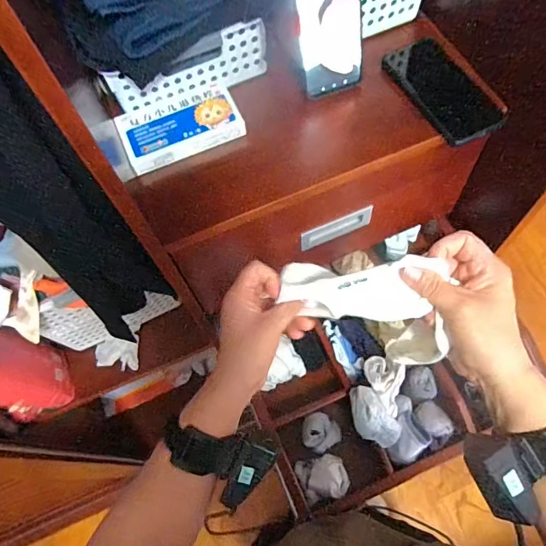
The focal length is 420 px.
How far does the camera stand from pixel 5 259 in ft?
2.040

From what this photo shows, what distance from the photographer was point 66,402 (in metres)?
0.733

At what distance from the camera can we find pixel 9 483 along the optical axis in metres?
1.171

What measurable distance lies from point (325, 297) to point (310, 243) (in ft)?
0.819

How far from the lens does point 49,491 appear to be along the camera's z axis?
1.200m

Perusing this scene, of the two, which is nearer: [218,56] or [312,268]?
[312,268]

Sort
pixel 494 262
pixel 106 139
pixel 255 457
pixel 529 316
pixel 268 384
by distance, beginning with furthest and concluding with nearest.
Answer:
pixel 529 316 → pixel 268 384 → pixel 106 139 → pixel 255 457 → pixel 494 262

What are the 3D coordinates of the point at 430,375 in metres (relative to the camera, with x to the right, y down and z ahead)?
(0.236, 0.155, 0.612)

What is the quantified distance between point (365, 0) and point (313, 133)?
16.2cm

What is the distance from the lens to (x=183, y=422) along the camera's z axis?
35.2cm

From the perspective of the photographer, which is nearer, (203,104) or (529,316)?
(203,104)

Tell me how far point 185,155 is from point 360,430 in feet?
1.411

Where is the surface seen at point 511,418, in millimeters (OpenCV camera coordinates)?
(183, 113, 311)

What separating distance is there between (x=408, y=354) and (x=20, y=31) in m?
0.375

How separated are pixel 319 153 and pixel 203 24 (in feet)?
0.721

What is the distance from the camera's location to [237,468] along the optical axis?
362 mm

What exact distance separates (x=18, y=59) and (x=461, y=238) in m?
0.327

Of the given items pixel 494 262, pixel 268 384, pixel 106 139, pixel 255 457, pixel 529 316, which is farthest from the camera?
pixel 529 316

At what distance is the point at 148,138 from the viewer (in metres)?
0.528

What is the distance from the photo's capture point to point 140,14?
0.433 metres

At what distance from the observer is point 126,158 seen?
0.513m

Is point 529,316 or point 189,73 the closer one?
point 189,73

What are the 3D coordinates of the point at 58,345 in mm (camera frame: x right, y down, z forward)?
(-382, 133, 741)
